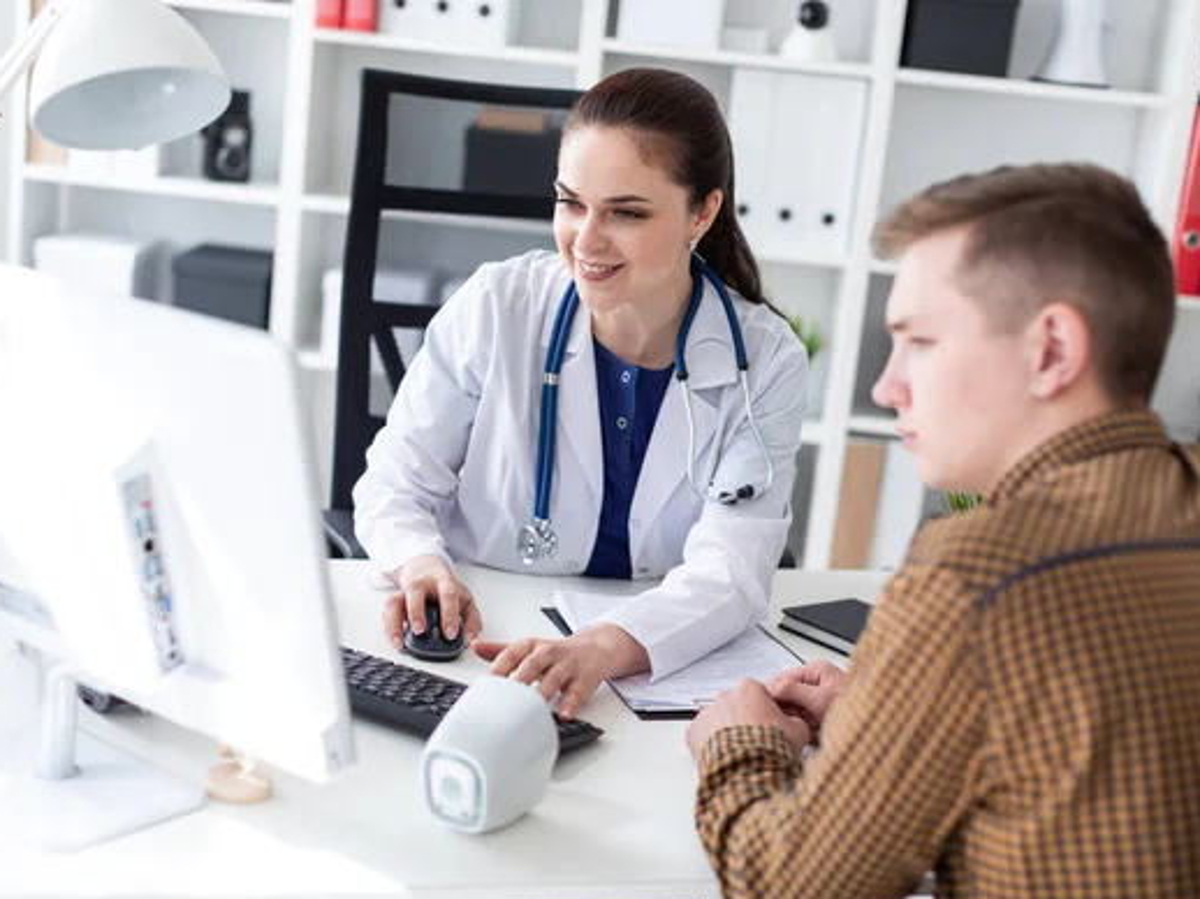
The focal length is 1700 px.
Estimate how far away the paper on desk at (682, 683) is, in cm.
167.1
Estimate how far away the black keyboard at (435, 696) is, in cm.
143.7
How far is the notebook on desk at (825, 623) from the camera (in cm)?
182.5
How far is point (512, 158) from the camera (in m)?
2.305
